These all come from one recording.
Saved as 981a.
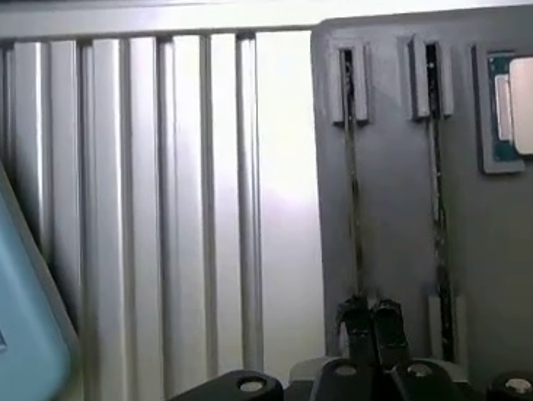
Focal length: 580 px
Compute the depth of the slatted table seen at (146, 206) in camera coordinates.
~279 mm
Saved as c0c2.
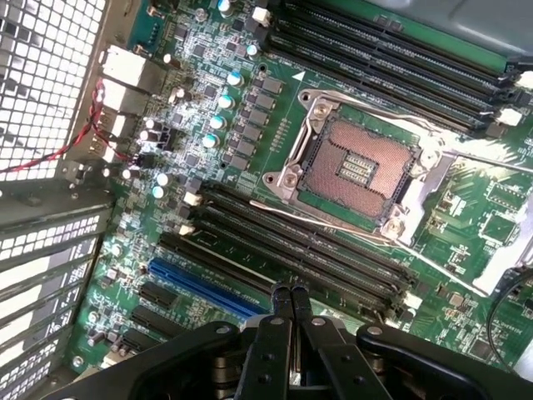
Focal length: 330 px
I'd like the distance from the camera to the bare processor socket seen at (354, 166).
~202 mm
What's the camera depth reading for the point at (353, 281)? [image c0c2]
~209 mm
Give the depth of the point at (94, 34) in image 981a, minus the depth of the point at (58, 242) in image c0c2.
86 mm
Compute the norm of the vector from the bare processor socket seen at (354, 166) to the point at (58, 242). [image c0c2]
~182 mm
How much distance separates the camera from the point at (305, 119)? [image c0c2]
~199 mm
